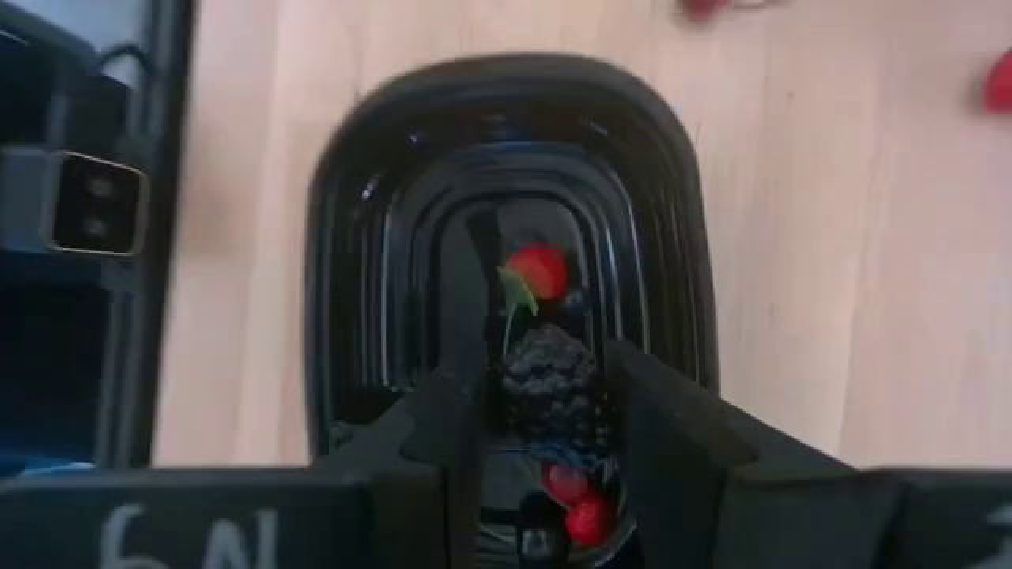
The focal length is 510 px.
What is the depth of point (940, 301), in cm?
21.3
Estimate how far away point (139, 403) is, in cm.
26.0
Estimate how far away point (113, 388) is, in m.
0.261
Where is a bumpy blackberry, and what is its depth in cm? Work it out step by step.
Pixel: (554, 389)
Edges: (506, 417), (600, 384)
Apparent size = sqrt((600 - 506)^2 + (417 - 384)^2) = 100 px
Real size ≈ 1.9 cm
Depth = focal length * real size / apparent size = 510 * 1.9 / 100 = 9.7 cm
